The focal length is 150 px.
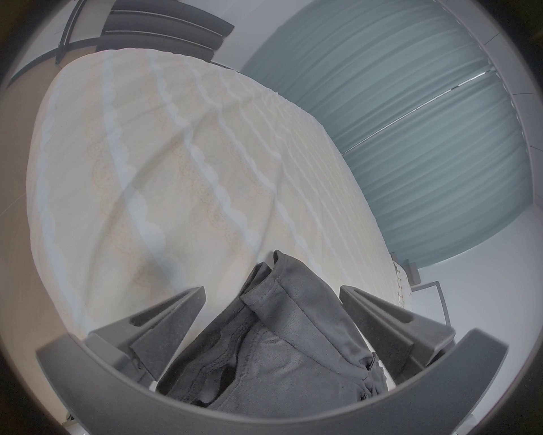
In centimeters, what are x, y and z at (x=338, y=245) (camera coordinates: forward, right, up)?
(31.3, 15.3, -6.3)

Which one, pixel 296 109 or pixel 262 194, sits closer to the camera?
pixel 262 194

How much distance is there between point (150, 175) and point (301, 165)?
0.308 metres

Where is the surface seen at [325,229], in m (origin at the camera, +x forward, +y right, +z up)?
(0.294, 0.113, -0.025)

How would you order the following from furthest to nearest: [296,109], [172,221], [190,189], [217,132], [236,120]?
1. [296,109]
2. [236,120]
3. [217,132]
4. [190,189]
5. [172,221]

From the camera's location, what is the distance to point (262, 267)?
146 millimetres

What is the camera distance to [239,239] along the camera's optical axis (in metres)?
0.144

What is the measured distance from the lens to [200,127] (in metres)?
0.160

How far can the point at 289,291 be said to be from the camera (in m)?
0.135

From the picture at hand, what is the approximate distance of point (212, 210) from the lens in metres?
0.136

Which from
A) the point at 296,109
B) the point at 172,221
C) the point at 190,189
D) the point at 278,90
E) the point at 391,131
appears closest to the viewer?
the point at 172,221

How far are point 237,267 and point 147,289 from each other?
7.7 cm

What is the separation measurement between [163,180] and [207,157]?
6.0 cm

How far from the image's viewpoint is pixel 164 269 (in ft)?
0.292

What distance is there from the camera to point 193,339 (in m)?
0.080

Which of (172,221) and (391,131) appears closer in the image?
(172,221)

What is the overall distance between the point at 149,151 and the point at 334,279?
0.322m

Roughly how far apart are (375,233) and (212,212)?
3.241 ft

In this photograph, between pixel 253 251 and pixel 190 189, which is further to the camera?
pixel 253 251

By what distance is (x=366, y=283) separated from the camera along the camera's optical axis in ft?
1.242

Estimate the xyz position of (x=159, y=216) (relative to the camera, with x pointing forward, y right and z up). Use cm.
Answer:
(9.9, -8.9, 0.1)

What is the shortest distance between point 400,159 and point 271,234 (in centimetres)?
165.1

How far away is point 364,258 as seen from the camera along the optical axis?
441 millimetres
